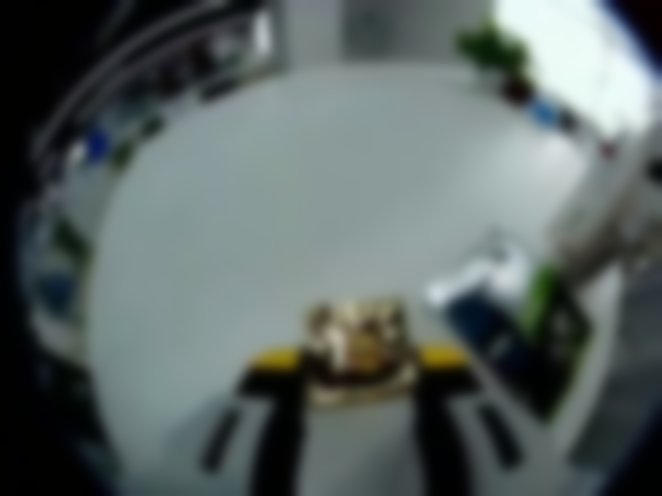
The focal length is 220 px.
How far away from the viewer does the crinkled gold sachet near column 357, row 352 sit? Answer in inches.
5
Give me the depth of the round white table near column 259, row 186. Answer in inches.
8
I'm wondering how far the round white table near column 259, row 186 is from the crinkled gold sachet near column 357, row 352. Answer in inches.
7
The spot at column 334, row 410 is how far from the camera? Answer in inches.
4
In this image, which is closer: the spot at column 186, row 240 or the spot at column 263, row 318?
spot at column 263, row 318
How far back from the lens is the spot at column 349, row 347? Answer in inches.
5
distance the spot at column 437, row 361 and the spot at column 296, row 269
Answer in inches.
4
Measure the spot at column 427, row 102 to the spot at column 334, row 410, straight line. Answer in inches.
21
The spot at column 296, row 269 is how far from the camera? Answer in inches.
6
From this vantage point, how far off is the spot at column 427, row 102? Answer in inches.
14
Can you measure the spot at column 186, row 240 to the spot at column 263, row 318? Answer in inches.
5
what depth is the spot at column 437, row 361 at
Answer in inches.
3
